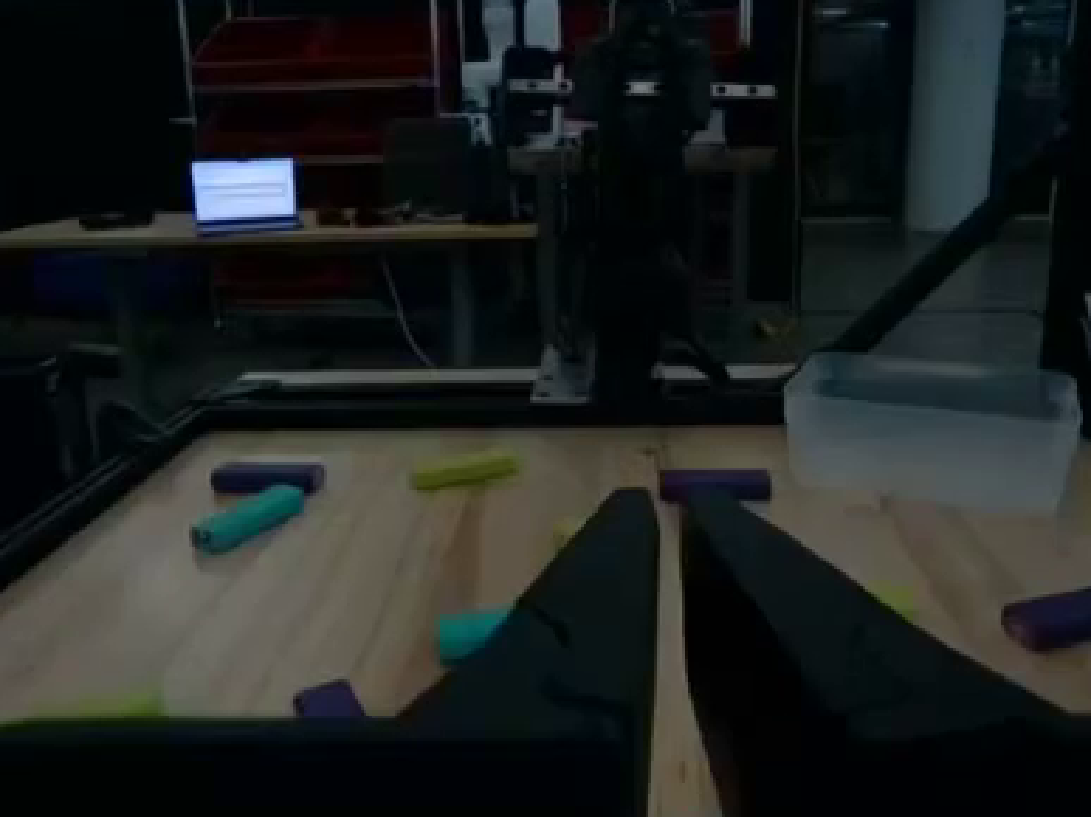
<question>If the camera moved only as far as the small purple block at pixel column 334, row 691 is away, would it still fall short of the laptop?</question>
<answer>Yes.</answer>
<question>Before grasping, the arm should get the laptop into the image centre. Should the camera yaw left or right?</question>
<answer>Left.</answer>
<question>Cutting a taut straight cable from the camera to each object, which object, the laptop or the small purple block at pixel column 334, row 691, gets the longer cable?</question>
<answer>The laptop.</answer>
